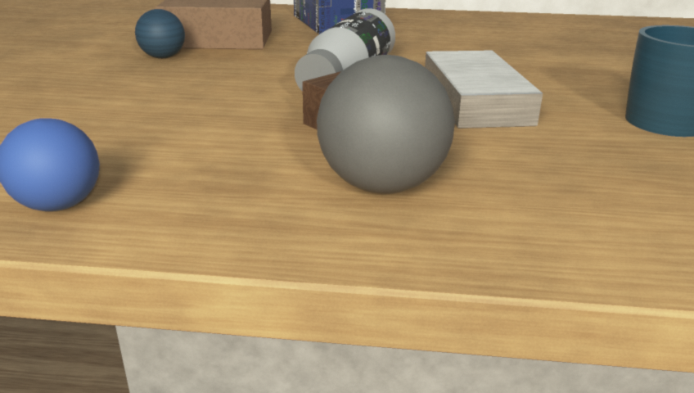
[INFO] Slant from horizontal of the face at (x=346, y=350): 90°
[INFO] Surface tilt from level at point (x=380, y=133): 77°
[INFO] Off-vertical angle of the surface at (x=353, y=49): 35°
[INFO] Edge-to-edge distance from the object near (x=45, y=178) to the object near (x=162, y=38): 21.5 cm
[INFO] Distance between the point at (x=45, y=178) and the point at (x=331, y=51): 20.9 cm
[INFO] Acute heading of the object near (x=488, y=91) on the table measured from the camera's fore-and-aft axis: 6°
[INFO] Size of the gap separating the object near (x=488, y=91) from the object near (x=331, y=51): 3.3 cm
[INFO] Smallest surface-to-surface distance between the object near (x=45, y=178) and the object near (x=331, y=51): 15.5 cm
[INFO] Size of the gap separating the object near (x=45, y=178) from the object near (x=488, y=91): 21.0 cm
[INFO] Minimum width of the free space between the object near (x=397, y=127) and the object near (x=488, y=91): 6.2 cm
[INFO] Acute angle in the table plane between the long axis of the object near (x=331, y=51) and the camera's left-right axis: 71°
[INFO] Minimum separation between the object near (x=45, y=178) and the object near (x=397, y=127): 10.3 cm
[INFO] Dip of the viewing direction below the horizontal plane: 28°
